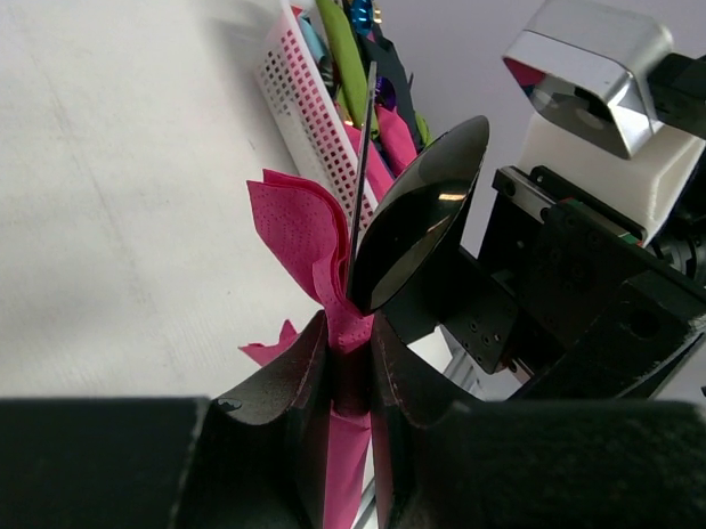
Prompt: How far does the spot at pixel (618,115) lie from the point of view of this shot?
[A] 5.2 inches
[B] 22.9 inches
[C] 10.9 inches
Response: A

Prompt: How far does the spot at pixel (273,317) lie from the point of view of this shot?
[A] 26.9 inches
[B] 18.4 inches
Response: B

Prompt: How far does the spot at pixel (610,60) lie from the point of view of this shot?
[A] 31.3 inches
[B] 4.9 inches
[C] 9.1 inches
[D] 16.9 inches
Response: B

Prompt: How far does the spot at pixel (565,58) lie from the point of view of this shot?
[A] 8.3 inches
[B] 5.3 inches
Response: B

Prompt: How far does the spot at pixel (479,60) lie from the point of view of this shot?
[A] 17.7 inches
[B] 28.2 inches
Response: B

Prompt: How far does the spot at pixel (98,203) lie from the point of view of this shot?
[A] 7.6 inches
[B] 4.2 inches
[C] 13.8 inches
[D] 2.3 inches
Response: C

